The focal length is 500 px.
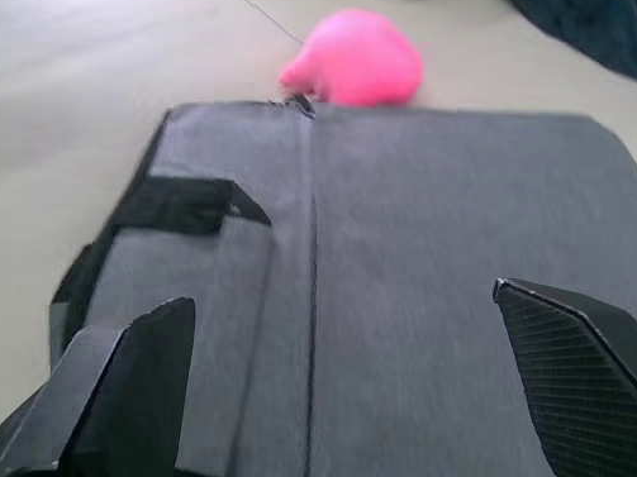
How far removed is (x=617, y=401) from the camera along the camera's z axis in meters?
0.066

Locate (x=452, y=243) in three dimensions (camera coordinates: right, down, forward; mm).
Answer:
(61, 2, 229)

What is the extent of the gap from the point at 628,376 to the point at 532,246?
0.185 metres

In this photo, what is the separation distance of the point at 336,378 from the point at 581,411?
0.112 m

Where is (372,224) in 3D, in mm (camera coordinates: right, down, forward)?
(25, -6, 234)

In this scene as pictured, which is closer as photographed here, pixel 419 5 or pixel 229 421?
pixel 229 421

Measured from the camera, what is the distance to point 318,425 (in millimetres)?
166

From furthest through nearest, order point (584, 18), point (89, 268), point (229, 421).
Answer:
1. point (584, 18)
2. point (89, 268)
3. point (229, 421)

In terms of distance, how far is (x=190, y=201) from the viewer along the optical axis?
0.725 ft

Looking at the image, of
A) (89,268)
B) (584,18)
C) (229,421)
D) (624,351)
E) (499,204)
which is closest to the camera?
(624,351)

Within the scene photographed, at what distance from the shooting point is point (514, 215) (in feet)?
0.823

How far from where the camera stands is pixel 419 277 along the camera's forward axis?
0.691 ft

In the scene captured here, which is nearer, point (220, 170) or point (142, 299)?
point (142, 299)

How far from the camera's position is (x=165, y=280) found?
0.195 m

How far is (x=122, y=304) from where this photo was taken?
0.187 meters

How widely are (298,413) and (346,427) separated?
17mm

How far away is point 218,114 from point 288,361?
0.178m

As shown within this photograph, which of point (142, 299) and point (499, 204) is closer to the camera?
point (142, 299)

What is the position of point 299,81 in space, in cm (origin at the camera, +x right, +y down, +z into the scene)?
(-1.4, -11.1, 35.8)

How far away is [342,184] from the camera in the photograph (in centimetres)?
25.9

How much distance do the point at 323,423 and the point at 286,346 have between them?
31 millimetres

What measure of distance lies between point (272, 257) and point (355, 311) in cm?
4.2

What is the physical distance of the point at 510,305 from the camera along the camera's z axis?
0.102 m
